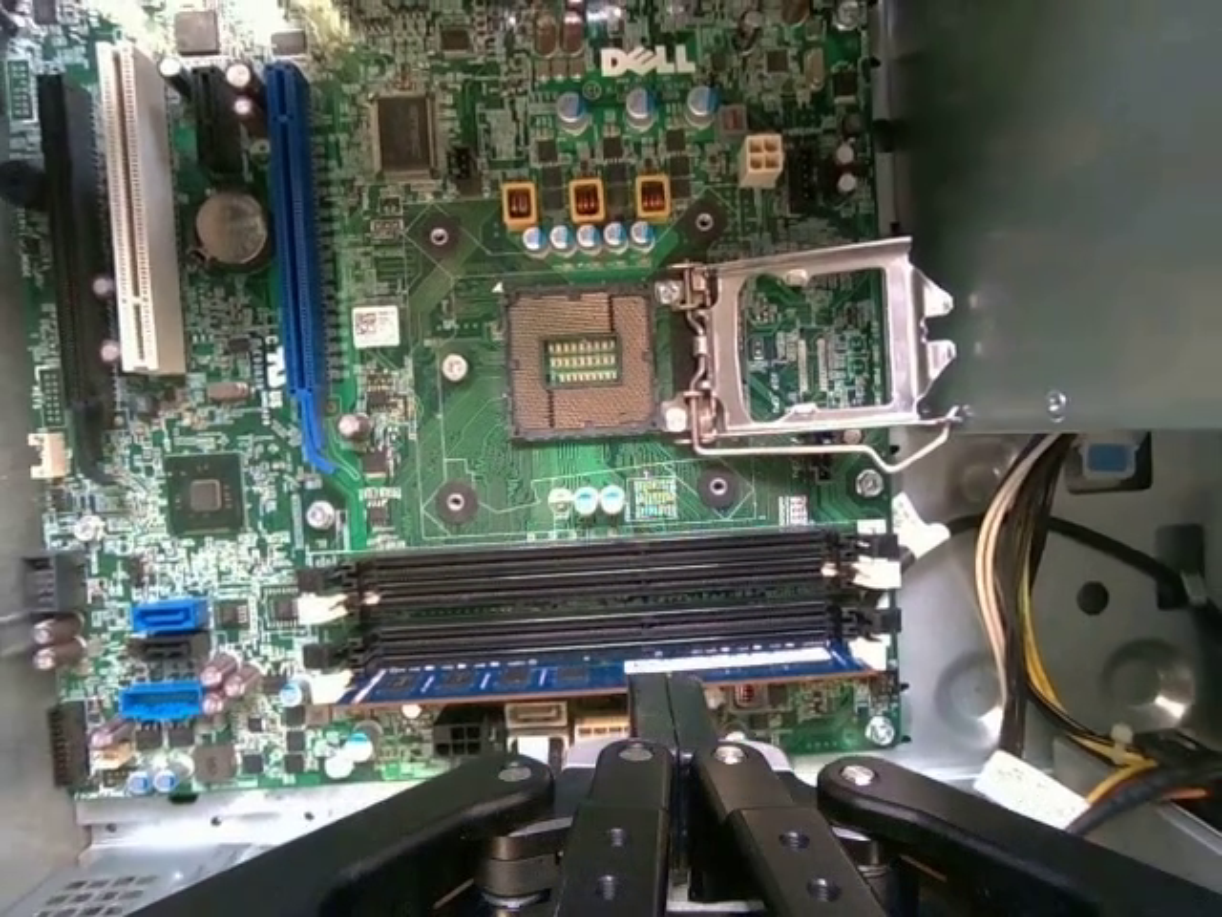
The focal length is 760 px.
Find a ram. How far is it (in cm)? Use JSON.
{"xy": [575, 677], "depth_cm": 19.6}
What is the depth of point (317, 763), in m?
0.22
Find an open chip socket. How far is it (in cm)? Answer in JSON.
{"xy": [583, 362], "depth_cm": 21.4}
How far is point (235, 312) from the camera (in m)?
0.21
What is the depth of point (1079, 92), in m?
0.14
